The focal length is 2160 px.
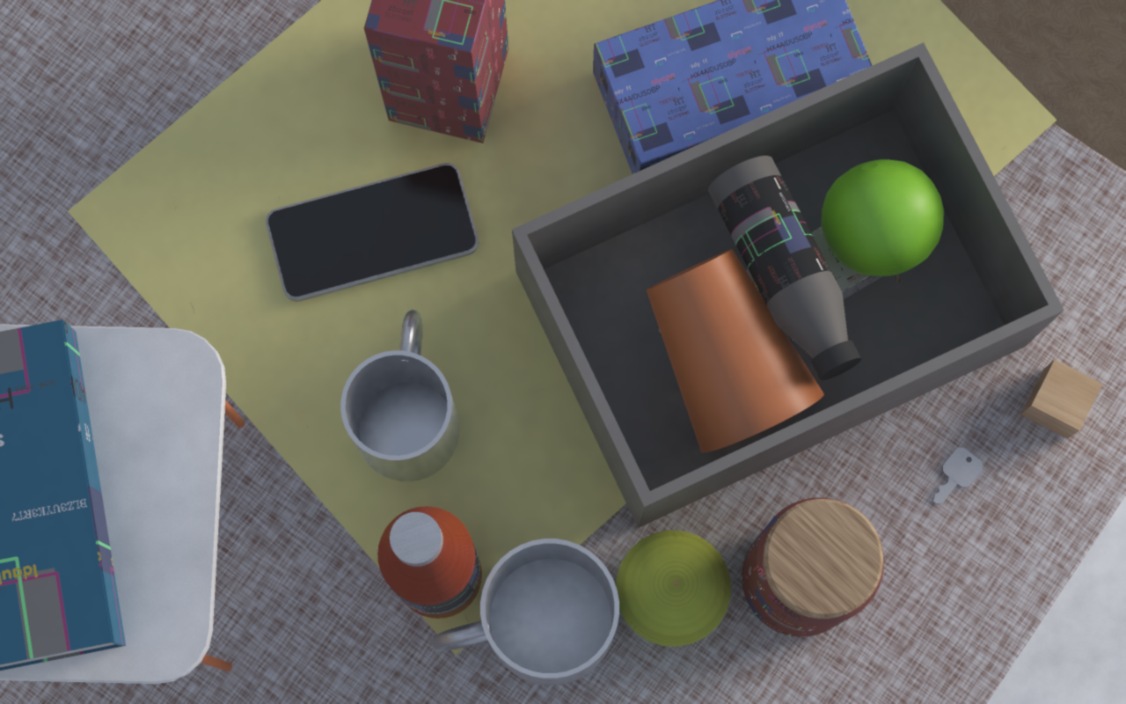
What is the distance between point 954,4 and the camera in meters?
2.08

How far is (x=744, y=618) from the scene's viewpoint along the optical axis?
1477 millimetres

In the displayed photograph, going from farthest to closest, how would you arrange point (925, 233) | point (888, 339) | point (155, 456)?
point (888, 339)
point (925, 233)
point (155, 456)

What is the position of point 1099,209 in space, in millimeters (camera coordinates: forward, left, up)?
(1533, -380, 101)

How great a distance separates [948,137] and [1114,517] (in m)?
0.86

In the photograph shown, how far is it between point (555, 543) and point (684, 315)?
0.557 feet

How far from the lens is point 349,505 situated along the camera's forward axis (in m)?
1.49

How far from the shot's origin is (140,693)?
4.815ft

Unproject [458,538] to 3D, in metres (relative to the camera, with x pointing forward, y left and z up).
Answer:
(1.328, 0.064, -0.114)

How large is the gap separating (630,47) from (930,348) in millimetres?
296

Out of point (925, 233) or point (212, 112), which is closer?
point (925, 233)

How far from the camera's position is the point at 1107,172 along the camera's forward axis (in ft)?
5.04

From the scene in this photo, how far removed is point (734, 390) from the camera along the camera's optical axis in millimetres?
1396

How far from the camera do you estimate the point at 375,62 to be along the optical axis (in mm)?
1416

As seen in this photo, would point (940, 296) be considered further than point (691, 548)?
Yes

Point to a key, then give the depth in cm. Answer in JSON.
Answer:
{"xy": [958, 473], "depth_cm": 149.3}

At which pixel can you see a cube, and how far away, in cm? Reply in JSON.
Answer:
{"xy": [1061, 399], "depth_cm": 146.9}

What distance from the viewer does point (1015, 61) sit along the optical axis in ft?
6.89

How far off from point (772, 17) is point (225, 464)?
0.49 metres
